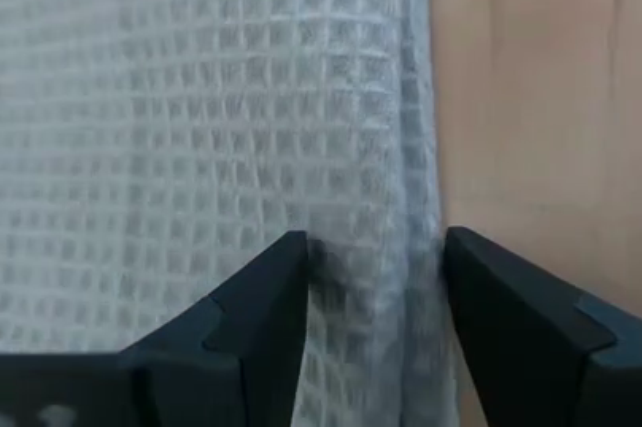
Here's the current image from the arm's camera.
Input: Please say whether the cloth at <135, 62> lies to the right of the robot's hand. (yes/no)
Output: no
Input: What advance is still needed to bring the fingertips level with the cloth at <135, 62>?
Output: approximately 4.5cm
Input: How should the TCP move vertically in its camera image, up or down, to point straight at the cloth at <135, 62>?
Output: up
